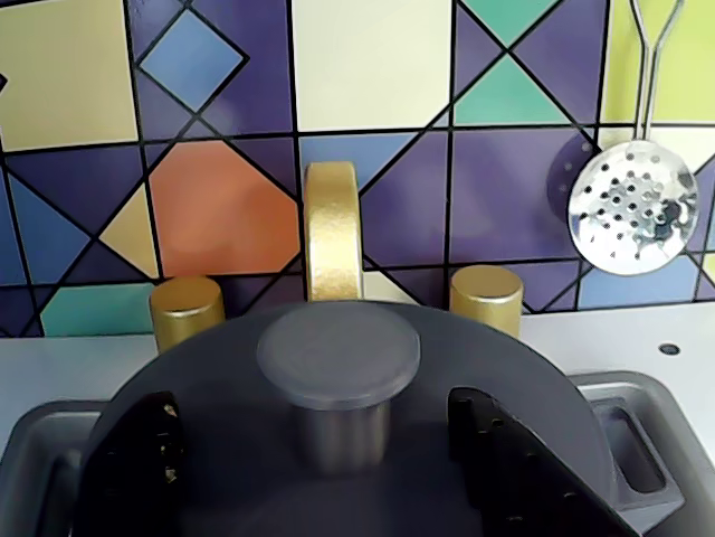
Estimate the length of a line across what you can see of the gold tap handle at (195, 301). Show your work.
Real size ≈ 2.9 cm
Endpoints: (153, 323), (220, 289)
Apparent size = √((220 - 153)² + (323 - 289)²) = 75 px
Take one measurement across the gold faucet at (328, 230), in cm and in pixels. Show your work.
Real size ≈ 1.7 cm
Endpoints: (304, 232), (360, 229)
Apparent size = √((360 - 304)² + (232 - 229)²) = 56 px
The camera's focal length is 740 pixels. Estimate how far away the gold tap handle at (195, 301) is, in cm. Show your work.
Distance = focal length · real size / apparent size = 740 · 2.9 / 75 = 28.6 cm
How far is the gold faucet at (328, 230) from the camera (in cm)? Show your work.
Distance = focal length · real size / apparent size = 740 · 1.7 / 56 = 22.5 cm
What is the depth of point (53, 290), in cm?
30.5
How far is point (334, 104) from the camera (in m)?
0.27
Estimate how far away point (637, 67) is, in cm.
27.2
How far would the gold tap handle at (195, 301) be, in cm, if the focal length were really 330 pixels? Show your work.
Distance = focal length · real size / apparent size = 330 · 2.9 / 75 = 12.8 cm
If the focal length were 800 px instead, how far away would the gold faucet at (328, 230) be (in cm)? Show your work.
Distance = focal length · real size / apparent size = 800 · 1.7 / 56 = 24.3 cm
